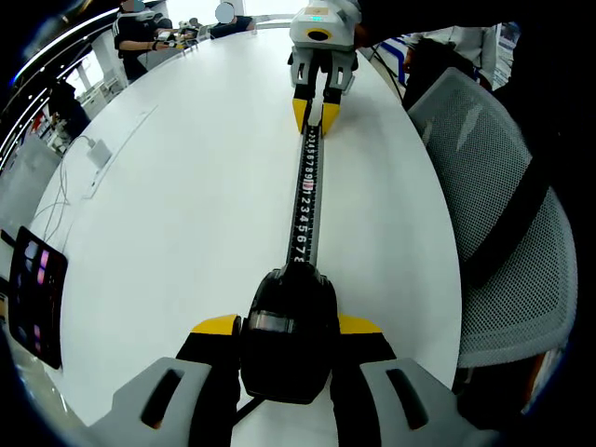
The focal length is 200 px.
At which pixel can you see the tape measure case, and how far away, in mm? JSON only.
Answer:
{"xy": [289, 335], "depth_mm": 76}

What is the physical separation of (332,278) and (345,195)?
9.5cm

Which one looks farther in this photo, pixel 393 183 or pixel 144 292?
pixel 393 183

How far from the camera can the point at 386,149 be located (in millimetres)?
250

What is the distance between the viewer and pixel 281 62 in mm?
430

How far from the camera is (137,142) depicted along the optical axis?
0.282 m

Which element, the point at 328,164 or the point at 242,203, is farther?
the point at 328,164

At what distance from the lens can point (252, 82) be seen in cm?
35.8

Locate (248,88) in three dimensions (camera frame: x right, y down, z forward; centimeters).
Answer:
(-9.8, -29.6, 34.0)

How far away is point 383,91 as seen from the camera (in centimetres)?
34.4

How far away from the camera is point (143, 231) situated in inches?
7.54

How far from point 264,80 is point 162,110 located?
255 mm

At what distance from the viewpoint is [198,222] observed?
19.7 cm

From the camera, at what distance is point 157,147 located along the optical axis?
0.263 m

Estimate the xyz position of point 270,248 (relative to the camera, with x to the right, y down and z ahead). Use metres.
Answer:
(-0.022, 0.020, 0.185)

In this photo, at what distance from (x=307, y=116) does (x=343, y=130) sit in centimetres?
5.9

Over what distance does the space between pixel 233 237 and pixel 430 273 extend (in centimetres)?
21.5

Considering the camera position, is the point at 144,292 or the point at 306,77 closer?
the point at 144,292
